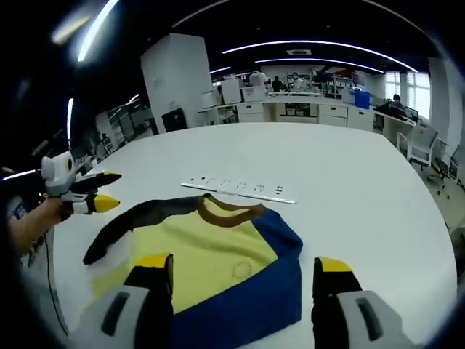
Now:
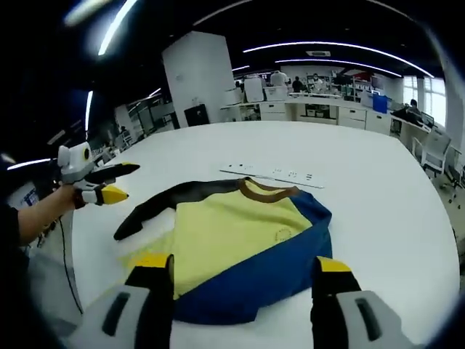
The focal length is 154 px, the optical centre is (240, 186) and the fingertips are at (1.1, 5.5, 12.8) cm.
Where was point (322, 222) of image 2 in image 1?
[290, 254]
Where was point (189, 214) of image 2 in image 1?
[144, 241]
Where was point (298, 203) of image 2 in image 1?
[262, 228]
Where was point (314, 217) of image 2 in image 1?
[281, 246]
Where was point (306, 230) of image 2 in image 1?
[271, 264]
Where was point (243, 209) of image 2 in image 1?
[197, 236]
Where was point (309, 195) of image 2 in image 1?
[276, 215]
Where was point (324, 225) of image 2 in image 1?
[293, 258]
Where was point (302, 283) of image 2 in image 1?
[267, 328]
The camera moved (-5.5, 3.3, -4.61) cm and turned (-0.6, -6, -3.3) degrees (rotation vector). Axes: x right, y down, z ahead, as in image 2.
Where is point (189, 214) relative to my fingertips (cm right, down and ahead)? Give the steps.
Same point in image 1: (144, 241)
Lens distortion: too large to triangulate
Depth by eye ≈ 29.9 cm
Right of the camera ≈ -10.4 cm
Down from the camera ≈ 5.6 cm
Offset = (right, down, depth) - fingertips = (-10.4, 5.6, 29.9) - (1.1, 5.5, 12.8) = (-11.5, 0.1, 17.1) cm
Between the fingers? no
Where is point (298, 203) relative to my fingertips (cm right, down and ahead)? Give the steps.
Same point in image 1: (262, 228)
Lens distortion: small
With the camera's turn undone = (262, 228) rotated by (0.6, 6, 3.3) degrees = (276, 229)
Shift in y = 229 - 203 = 26 px
Pixels from centre = 229 - 186 = 43 px
Depth = (focal length × move down - pixels from centre × move ahead) / shift = (154 × 3.3 - 43 × (-4.61)) / 26 = (508.2 - (-198.23)) / 26 = 706.43 / 26 = 27.2 cm
Right of the camera ≈ 10.9 cm
Down from the camera ≈ 3.2 cm
Offset = (right, down, depth) - fingertips = (10.9, 3.2, 27.2) - (1.1, 5.5, 12.8) = (9.8, -2.3, 14.4) cm
Between the fingers? no
